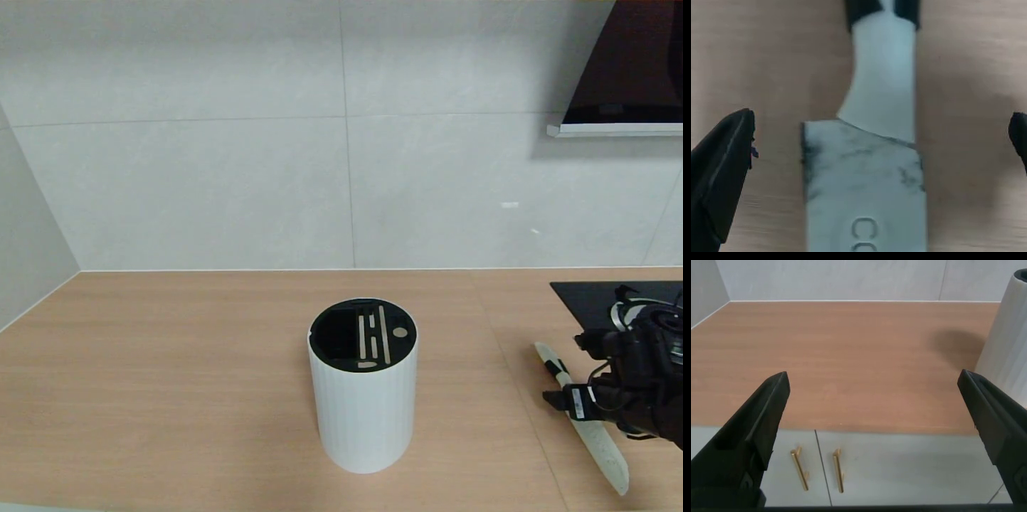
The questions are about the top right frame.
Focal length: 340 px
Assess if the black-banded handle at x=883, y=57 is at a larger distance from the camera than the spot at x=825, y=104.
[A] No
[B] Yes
A
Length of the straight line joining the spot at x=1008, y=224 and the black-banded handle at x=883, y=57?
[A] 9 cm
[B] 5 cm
A
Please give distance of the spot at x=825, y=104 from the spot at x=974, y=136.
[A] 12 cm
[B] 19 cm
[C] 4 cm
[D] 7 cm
D
